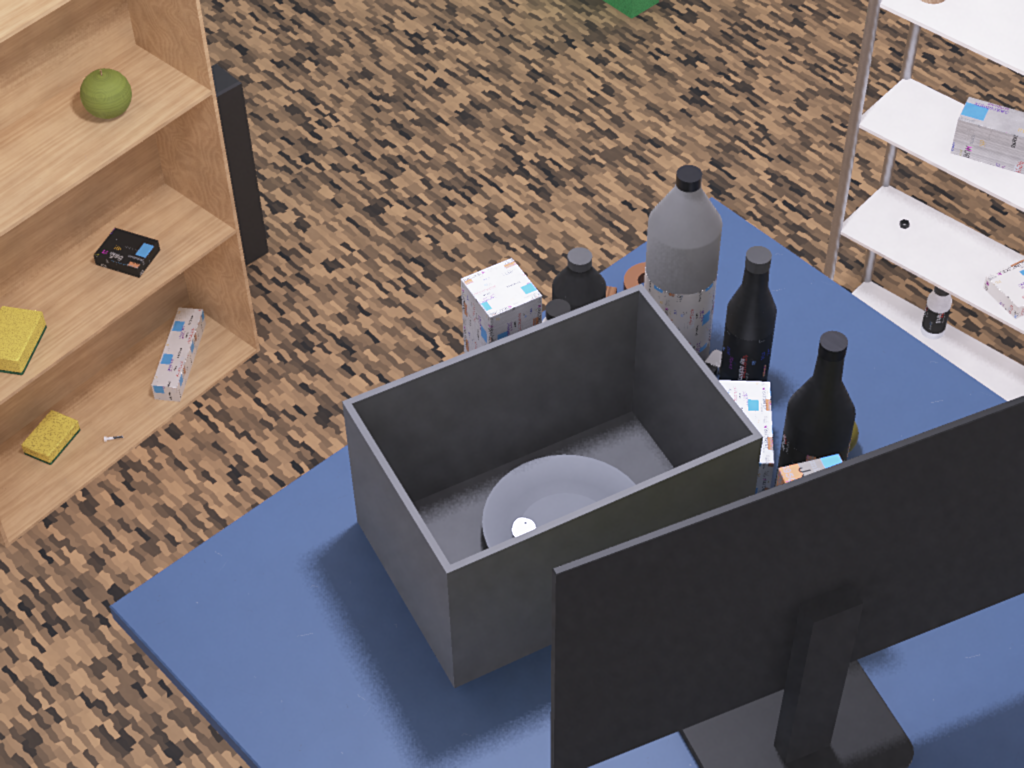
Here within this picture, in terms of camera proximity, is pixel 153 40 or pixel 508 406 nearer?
pixel 508 406

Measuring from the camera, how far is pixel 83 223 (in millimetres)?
3136

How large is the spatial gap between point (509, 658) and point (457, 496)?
0.790ft

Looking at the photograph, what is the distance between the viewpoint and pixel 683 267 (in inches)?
85.08

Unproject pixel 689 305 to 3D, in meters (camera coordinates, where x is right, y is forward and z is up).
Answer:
(0.215, 2.212, 0.095)

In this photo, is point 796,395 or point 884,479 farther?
point 796,395

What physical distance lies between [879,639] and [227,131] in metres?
1.82

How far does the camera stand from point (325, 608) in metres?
2.09

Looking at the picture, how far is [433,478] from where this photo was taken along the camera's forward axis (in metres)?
2.17

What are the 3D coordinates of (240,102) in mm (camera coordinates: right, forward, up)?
(-488, 3281, 506)

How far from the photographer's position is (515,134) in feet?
12.47

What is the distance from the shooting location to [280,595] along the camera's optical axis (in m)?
2.10

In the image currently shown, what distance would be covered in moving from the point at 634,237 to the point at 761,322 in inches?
56.46

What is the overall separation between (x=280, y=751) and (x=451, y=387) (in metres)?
0.44

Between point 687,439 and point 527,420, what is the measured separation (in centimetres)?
19.3

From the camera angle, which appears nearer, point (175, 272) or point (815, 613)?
point (815, 613)

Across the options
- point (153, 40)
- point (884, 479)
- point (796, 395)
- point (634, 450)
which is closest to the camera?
point (884, 479)

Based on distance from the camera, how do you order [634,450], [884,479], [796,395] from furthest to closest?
[634,450]
[796,395]
[884,479]

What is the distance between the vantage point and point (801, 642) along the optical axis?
178.5 centimetres

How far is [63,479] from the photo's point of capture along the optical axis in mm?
3207

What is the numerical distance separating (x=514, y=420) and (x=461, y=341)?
126.1 centimetres

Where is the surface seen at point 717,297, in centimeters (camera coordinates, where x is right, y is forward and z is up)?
(27.1, 240.6, 11.4)

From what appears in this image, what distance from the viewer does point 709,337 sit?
2292mm
